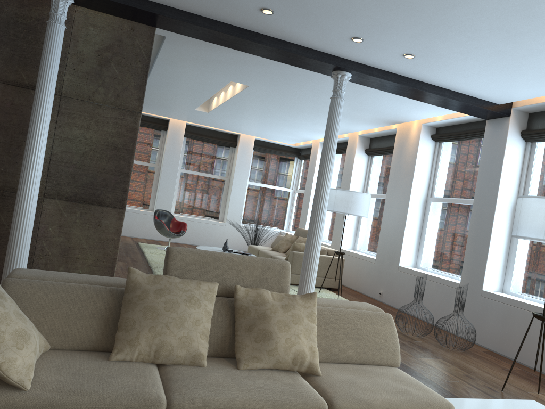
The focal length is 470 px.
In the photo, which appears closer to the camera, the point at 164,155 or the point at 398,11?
the point at 398,11

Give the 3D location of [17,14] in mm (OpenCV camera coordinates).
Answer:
(-2408, -1795, 4453)

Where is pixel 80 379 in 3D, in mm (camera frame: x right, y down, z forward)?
(-840, 763, 2060)

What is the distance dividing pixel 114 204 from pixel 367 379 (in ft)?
10.5

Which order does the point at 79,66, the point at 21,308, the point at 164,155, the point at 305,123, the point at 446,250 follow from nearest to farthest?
the point at 21,308 → the point at 79,66 → the point at 446,250 → the point at 305,123 → the point at 164,155

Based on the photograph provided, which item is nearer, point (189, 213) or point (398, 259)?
point (398, 259)

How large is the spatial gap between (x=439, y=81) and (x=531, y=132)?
148cm

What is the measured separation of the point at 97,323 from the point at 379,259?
636cm

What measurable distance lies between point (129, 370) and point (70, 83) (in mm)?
3370

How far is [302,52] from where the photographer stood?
497 cm

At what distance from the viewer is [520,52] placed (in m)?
4.22

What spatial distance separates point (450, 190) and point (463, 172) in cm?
35

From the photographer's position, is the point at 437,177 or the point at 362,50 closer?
the point at 362,50

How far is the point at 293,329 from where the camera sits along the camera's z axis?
2.66 metres

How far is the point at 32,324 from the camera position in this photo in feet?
7.10

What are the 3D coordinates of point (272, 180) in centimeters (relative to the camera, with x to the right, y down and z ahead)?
(1, -65, 1296)

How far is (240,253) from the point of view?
792 centimetres

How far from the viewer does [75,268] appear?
473 centimetres

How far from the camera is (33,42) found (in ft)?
14.8

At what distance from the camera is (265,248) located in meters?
9.86

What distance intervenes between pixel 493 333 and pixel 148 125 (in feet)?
29.4

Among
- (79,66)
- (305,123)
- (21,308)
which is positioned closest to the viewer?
(21,308)

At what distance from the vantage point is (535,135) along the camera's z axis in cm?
581
